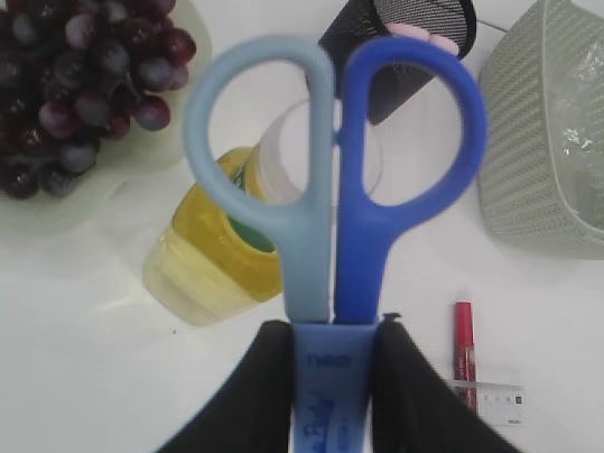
Point (578,359): how much farther than point (131,162)?
Answer:
It's 94 mm farther away.
what is distance of point (454,451) to the camera
Answer:
It's 72 mm away.
Identify the one closer to the camera: point (57,83) or point (249,128).
Answer:
The nearer one is point (57,83).
Report the depth value at point (516,313).
Answer:
Roughly 434 mm.
In this picture, how far from the camera is point (556,234)?
Answer:
It's roughly 387 mm from the lens.
